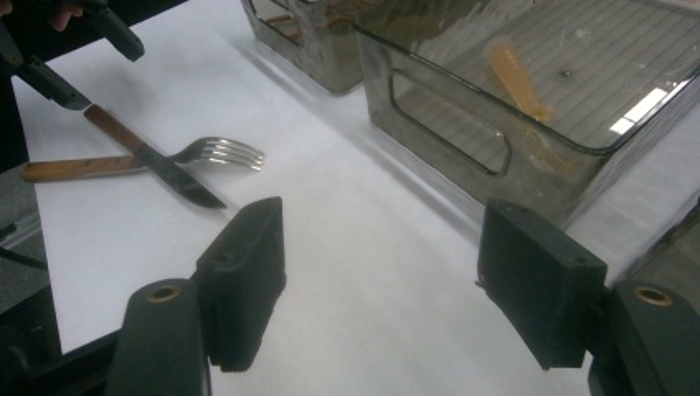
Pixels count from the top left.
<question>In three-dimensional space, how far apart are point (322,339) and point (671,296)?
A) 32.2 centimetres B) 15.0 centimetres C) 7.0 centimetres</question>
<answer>B</answer>
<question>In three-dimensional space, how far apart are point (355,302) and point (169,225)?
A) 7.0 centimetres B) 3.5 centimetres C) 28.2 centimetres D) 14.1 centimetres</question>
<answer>D</answer>
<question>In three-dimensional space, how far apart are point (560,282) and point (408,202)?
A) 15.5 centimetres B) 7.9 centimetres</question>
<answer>A</answer>
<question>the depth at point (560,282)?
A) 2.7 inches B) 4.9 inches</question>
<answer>A</answer>
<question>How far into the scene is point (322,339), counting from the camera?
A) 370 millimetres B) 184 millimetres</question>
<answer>B</answer>
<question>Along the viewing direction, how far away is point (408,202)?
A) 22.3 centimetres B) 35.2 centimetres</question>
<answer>A</answer>
